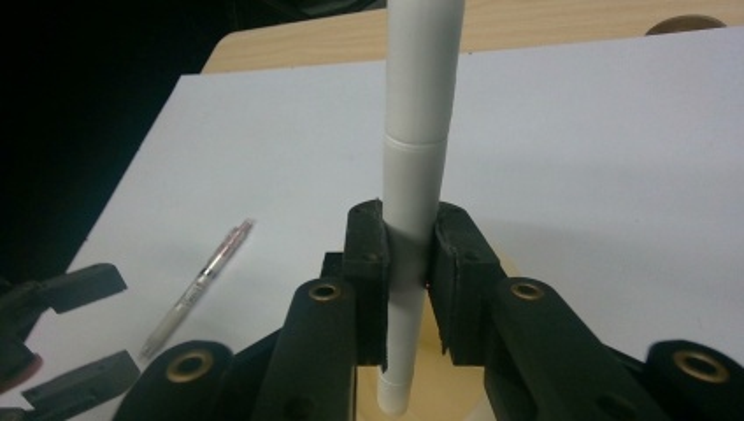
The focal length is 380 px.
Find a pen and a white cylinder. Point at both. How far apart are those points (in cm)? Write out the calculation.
Pen: at (174, 318), depth ≈ 32.6 cm
White cylinder: at (425, 21), depth ≈ 6.4 cm
Offset in the image plane ≈ 21.7 cm
Depth offset = 32.6 − 6.4 = 26.2 cm
Total distance = √(offset in the image plane² + depth offset²) = √(21.7² + 26.2²) = 34.0 cm
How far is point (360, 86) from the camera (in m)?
0.361
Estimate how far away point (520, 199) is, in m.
0.251
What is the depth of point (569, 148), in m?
0.251
